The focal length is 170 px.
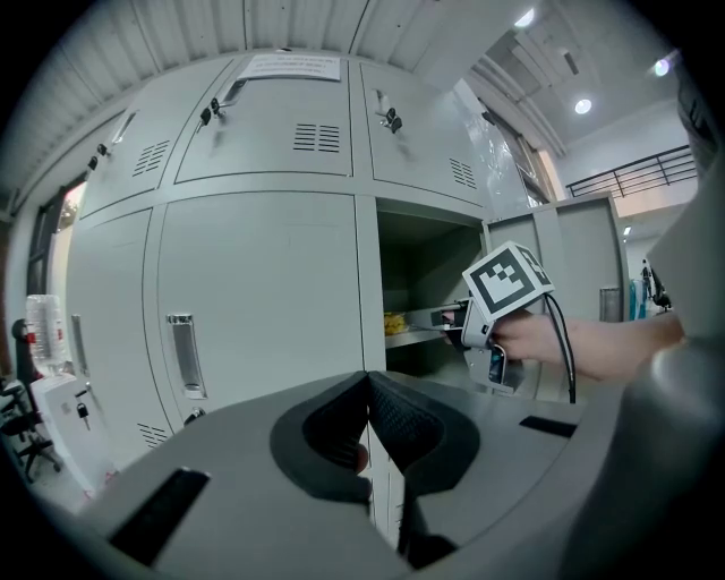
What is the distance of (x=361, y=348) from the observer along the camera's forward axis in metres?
0.203

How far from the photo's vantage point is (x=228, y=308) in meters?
0.158

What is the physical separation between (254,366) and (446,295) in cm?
49.2

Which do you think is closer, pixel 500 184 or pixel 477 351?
pixel 477 351

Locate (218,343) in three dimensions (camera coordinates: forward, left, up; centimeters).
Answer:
(15.2, 16.2, -6.0)

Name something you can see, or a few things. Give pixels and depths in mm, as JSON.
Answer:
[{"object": "small bag", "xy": [394, 326], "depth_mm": 286}]

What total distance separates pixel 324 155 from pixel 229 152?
13.3cm

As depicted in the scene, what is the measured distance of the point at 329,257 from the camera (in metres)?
0.195

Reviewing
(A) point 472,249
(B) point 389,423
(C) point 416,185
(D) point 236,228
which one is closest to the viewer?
(B) point 389,423

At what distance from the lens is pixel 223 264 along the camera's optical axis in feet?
0.517

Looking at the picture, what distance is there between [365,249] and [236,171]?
0.198 metres

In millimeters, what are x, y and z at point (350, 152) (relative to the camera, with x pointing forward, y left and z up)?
(209, 19, 200)

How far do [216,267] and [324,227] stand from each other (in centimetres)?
13.3

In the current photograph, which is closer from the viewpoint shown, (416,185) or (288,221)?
(288,221)

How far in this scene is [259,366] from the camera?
0.165m

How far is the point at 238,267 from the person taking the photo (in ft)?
0.535

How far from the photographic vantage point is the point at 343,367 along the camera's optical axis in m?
0.194

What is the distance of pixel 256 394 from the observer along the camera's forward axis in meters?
0.161
